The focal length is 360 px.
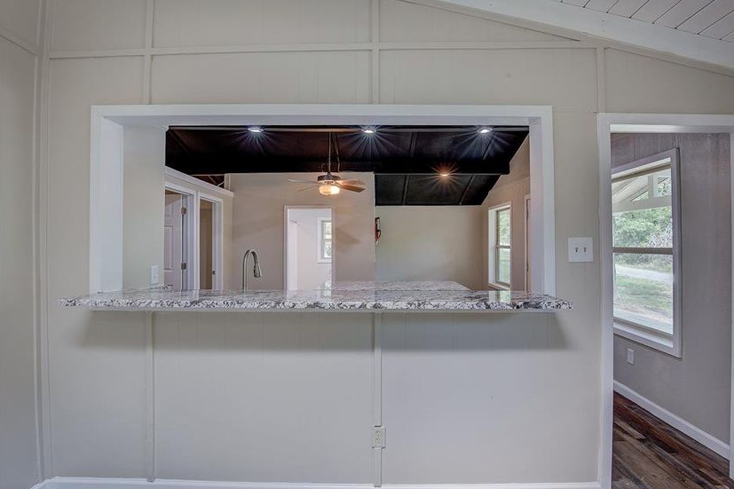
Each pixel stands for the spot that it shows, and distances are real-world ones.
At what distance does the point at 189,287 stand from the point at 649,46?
176 inches

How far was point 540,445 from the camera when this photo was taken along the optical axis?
70.2 inches

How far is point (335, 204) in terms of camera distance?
5344mm

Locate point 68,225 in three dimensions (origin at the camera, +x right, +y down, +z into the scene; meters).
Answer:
(-1.49, -0.10, 1.82)

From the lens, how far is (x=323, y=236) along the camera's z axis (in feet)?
23.5

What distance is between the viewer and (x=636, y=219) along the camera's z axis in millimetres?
2937

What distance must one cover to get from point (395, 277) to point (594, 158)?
16.8ft

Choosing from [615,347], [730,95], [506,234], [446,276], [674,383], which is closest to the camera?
[730,95]

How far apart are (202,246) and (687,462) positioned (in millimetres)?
5210

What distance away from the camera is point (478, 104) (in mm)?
1737

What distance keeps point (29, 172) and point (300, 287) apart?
18.1 feet

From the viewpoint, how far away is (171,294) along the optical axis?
168 cm

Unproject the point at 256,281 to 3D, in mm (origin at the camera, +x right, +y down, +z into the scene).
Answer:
(-1627, 549, 5354)

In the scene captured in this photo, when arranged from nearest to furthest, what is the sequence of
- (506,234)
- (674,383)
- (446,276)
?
(674,383) → (506,234) → (446,276)

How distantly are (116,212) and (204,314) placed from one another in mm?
707

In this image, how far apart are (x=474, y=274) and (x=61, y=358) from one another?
577 cm

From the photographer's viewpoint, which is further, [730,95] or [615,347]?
[615,347]

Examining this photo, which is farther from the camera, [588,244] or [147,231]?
[147,231]

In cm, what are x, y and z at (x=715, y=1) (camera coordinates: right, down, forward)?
(153, -106, 150)

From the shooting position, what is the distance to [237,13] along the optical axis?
1.79 m

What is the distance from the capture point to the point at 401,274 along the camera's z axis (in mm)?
6666

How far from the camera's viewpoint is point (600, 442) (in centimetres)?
176

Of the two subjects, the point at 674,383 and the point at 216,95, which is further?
the point at 674,383
